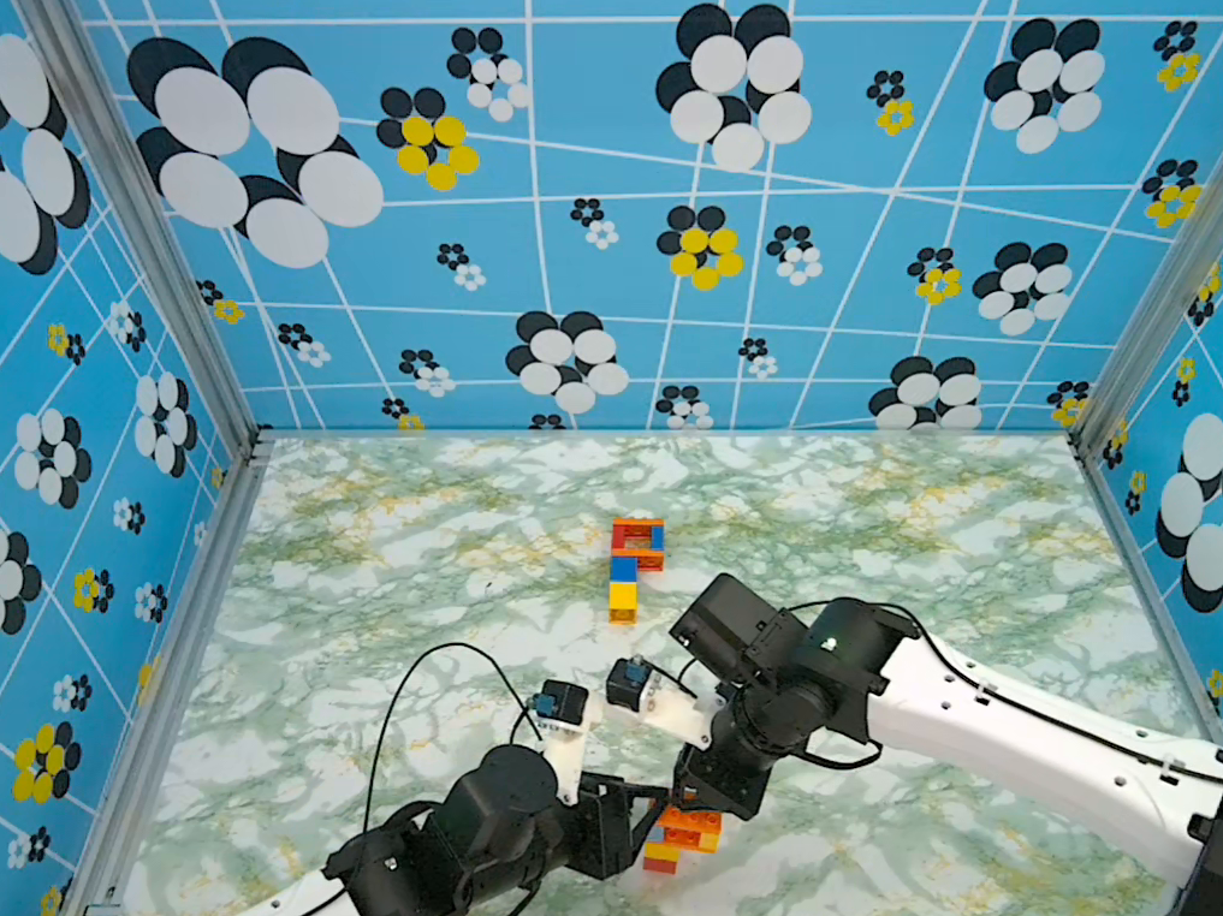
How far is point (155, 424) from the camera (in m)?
1.056
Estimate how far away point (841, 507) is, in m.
1.147
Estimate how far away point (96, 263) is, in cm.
93.9
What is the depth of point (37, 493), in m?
0.842
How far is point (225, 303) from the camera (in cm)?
109.5
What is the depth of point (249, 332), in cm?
112.7
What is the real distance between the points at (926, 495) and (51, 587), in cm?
100.8
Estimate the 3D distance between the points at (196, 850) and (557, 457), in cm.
62.3
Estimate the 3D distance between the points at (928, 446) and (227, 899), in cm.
99.4
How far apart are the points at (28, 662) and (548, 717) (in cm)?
50.9
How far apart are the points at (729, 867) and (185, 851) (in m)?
0.537
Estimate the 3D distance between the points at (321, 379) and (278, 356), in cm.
6.1
